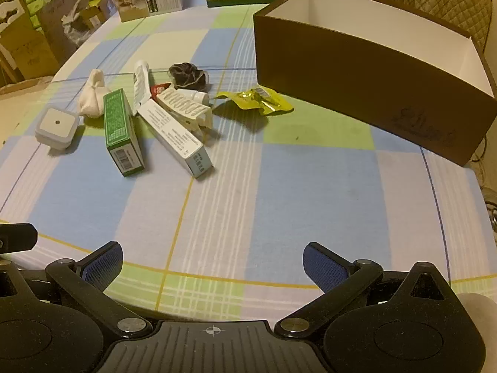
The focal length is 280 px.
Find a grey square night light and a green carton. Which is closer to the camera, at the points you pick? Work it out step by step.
Grey square night light: pixel (57, 127), depth ≈ 37.3 cm
Green carton: pixel (120, 130), depth ≈ 31.0 cm
Depths: 31.0 < 37.3
Answer: green carton
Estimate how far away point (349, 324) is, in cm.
5.3
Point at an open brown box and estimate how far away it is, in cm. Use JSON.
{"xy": [369, 88], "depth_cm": 29.8}
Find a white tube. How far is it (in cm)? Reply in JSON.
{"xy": [140, 82], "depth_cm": 44.5}
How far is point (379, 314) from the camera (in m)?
0.055
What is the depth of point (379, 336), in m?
0.047
